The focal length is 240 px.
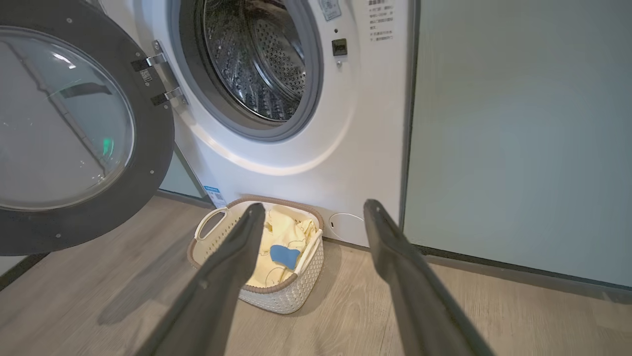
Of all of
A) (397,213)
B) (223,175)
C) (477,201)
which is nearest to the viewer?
(477,201)

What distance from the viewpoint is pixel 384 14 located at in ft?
0.94

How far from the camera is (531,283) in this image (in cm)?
49.7

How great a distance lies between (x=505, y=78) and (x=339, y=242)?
506 mm

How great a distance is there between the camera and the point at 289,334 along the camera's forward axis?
49.8 centimetres

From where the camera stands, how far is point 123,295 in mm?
665

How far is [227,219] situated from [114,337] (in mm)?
395

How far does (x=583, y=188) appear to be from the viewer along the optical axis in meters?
0.32

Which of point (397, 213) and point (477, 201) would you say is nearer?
point (477, 201)

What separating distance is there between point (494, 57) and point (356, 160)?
0.798 ft

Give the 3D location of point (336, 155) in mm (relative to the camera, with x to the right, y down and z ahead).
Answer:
(42, -40, 458)

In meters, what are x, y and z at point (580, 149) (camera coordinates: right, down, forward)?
(0.342, -0.036, 0.292)

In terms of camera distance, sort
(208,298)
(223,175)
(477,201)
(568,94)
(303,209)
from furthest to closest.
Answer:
(223,175) > (303,209) > (477,201) > (568,94) > (208,298)

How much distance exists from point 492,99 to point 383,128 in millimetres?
145

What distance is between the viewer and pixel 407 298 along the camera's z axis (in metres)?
0.07

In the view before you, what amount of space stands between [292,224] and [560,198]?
47.7cm

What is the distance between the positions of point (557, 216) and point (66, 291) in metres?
1.24

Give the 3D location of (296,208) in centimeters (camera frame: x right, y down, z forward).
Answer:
(-4.5, 7.6, 59.4)

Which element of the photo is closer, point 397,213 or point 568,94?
point 568,94

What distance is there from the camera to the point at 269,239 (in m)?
0.55

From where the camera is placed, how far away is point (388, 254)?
77mm

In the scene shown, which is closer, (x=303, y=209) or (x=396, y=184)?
(x=396, y=184)

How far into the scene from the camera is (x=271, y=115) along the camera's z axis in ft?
1.84
